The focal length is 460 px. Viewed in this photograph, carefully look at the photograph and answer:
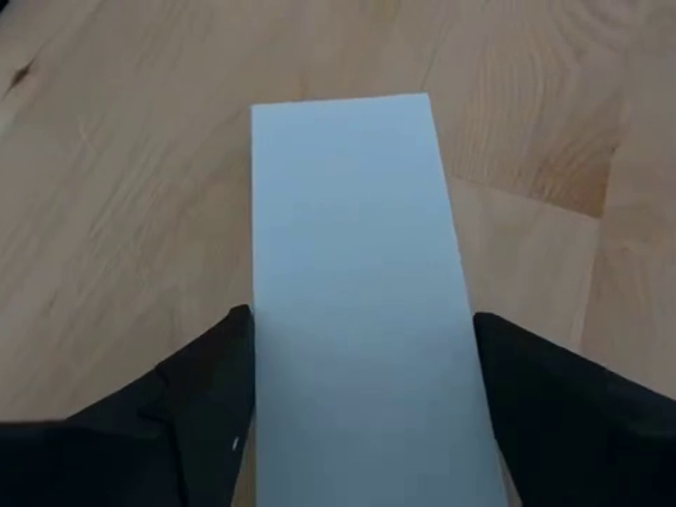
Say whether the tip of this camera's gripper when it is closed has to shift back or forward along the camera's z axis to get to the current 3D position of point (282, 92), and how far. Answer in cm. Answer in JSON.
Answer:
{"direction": "forward", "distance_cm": 2.1}

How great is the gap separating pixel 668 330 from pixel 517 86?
0.07 m

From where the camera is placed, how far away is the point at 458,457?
9.4cm

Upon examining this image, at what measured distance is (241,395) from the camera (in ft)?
0.29

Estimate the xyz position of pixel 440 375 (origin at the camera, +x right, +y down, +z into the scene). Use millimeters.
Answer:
(22, 26, 99)

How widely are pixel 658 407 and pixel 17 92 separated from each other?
165mm

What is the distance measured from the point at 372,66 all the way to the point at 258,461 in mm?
109

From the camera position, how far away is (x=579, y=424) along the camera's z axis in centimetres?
6.8

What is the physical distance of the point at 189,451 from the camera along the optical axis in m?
0.06

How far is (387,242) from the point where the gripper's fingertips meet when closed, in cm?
2.3

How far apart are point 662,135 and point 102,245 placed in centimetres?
15.3

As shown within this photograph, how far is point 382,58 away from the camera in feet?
0.44

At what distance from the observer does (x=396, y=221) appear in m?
0.11

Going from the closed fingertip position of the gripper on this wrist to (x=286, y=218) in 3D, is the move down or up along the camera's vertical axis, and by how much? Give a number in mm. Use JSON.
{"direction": "up", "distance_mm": 27}

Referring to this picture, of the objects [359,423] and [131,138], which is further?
[131,138]

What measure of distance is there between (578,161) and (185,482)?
0.12m

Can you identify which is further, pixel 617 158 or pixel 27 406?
pixel 617 158

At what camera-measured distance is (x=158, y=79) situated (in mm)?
130

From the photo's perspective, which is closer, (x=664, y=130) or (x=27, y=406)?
(x=27, y=406)

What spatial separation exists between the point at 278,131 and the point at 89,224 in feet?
0.18

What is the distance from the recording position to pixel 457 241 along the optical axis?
4.36 inches

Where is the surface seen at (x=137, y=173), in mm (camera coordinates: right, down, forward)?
(-54, -21, 120)

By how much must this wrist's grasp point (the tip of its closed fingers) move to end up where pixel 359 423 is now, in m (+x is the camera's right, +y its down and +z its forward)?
(-0.001, 0.018, -0.011)

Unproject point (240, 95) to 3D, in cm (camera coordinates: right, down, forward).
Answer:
(-2.8, -4.5, 12.9)

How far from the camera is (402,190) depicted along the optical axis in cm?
11.6
